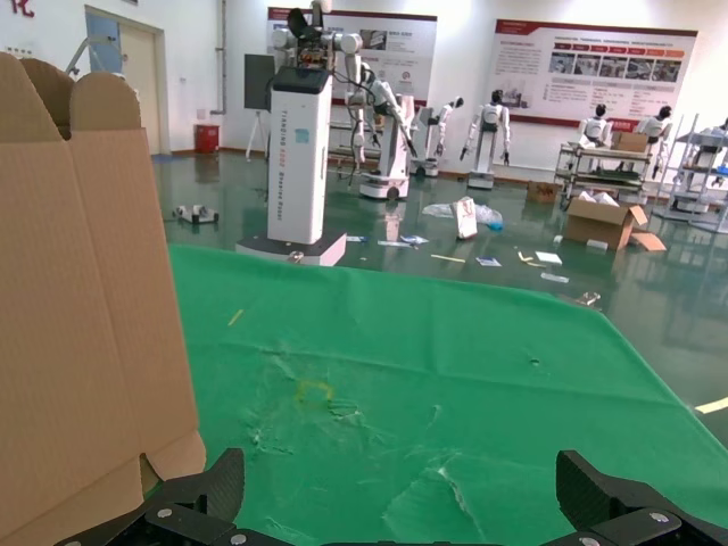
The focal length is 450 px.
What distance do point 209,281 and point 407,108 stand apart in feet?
14.59

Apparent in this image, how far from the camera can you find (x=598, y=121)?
5.65 meters

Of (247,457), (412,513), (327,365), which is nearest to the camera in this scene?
(412,513)

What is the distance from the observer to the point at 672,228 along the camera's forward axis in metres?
5.13

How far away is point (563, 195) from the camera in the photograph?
18.564 feet

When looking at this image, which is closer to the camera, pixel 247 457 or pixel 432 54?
pixel 247 457

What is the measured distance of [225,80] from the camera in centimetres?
603.3

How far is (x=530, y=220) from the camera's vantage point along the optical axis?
4.93 meters

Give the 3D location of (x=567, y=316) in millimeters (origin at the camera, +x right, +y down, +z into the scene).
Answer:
(324, 66, 717)

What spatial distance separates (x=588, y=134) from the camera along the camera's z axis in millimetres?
5645

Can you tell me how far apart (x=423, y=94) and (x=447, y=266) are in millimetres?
3650

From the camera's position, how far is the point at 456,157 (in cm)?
623.2

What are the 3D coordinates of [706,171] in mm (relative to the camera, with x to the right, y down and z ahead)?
(3761, -1155, 4865)

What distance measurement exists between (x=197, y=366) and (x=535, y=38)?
649.3 centimetres

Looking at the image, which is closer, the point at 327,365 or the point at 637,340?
the point at 327,365

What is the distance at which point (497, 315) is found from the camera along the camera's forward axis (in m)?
0.70

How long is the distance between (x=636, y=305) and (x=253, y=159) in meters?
5.17
